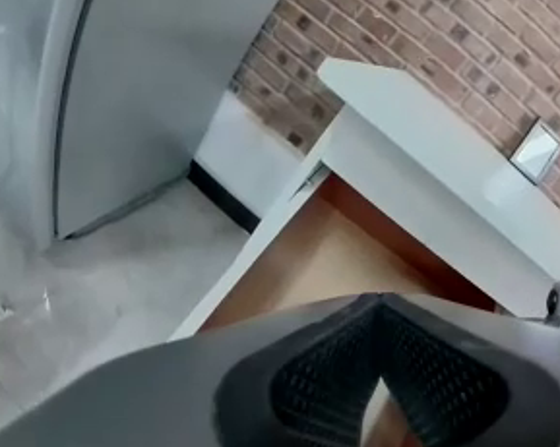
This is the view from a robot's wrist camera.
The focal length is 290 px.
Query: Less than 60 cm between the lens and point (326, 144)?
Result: yes
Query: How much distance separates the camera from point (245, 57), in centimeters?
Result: It's roughly 83 cm from the lens.
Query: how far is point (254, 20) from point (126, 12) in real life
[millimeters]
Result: My estimate is 369 mm.
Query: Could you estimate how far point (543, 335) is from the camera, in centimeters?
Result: 6 cm from the camera.
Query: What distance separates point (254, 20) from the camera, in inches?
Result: Estimated at 26 in.
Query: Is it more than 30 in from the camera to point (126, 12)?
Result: no
